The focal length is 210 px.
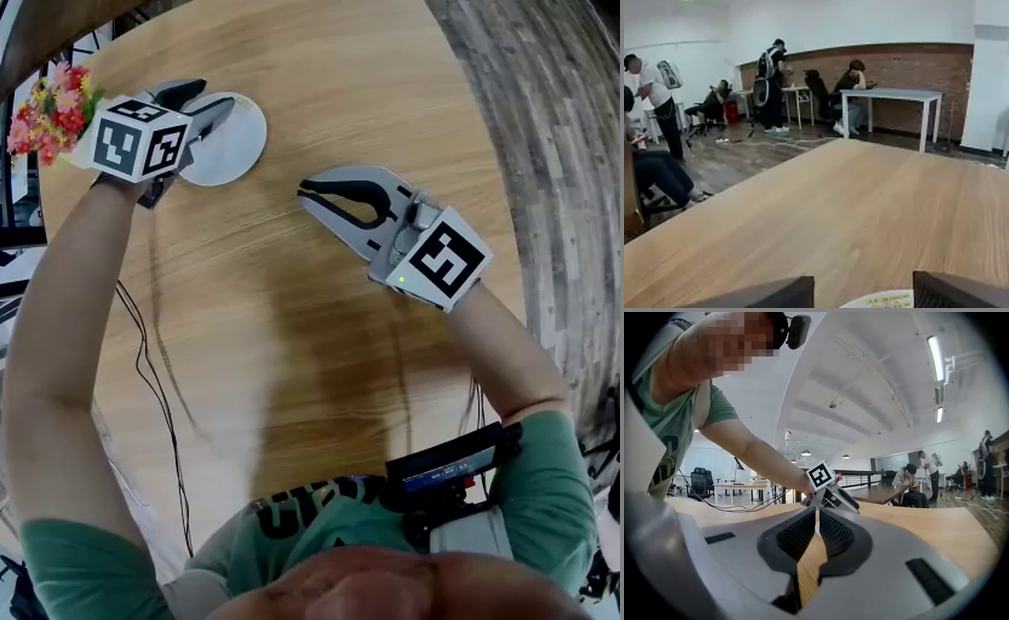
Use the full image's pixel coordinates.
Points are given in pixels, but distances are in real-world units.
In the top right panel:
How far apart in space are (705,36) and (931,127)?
214.72 inches

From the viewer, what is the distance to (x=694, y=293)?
0.159 metres

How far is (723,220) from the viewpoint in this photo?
267 mm

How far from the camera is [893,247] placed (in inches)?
7.38

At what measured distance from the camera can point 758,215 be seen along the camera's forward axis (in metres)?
0.272

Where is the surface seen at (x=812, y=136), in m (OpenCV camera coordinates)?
(-0.058, -0.277, 3.387)

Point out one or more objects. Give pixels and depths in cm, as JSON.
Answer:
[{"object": "plate", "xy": [888, 305], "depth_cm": 12.2}]

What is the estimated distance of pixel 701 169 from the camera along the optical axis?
2.544 m

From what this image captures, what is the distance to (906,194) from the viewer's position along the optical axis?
276 mm

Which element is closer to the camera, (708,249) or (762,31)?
(708,249)

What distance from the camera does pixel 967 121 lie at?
7.276ft

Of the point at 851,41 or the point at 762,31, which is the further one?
the point at 762,31

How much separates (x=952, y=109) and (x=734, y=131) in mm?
3968

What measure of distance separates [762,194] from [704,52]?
5.827 meters

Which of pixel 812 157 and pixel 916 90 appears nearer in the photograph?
pixel 812 157

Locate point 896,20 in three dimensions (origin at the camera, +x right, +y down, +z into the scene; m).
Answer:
(1.023, -1.897, 2.499)

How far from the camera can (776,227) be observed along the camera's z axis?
9.62 inches

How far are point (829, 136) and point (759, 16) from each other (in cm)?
320.9
